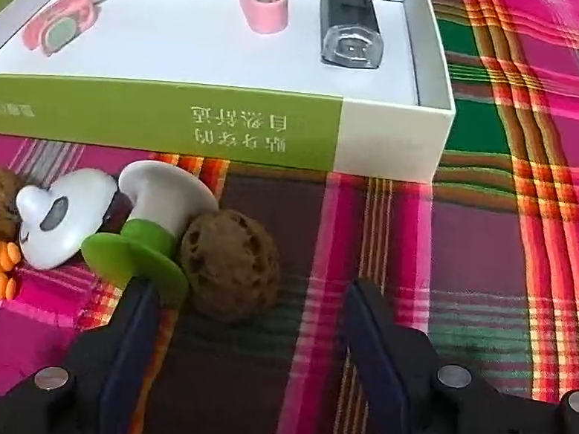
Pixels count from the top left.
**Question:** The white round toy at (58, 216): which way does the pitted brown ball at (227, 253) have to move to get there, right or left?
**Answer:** left

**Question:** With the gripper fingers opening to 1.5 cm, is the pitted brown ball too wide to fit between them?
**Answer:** Yep

